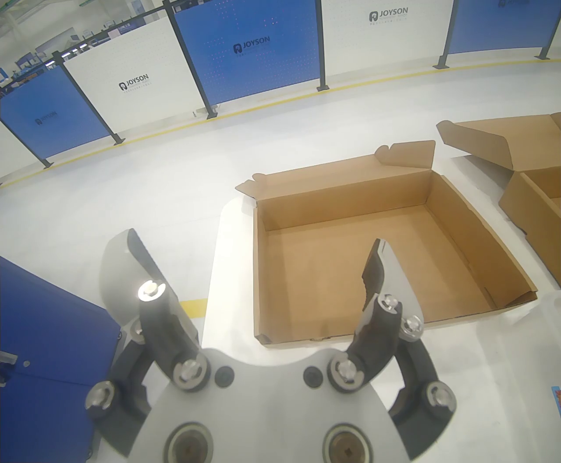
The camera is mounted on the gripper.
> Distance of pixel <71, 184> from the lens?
I'd say 2.518 meters.
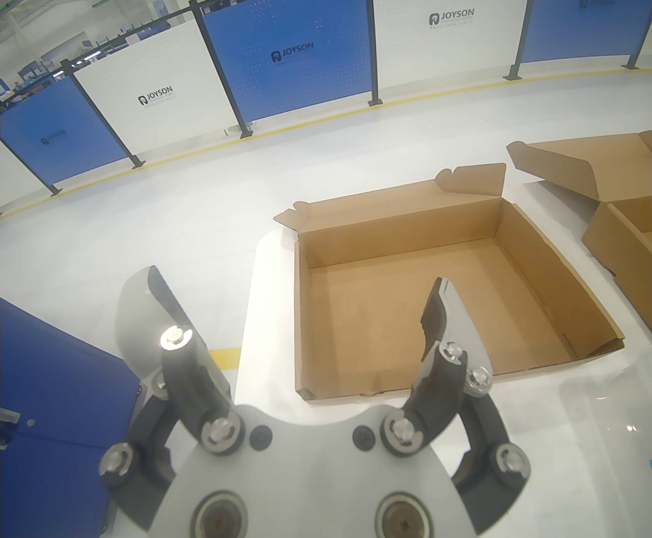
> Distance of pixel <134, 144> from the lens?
I'd say 2.987 meters.
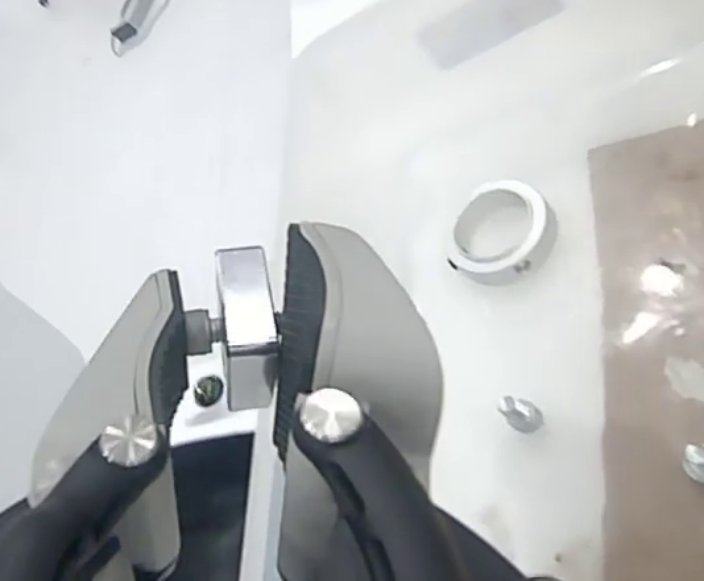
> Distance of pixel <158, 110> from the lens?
I'd say 2.021 meters.
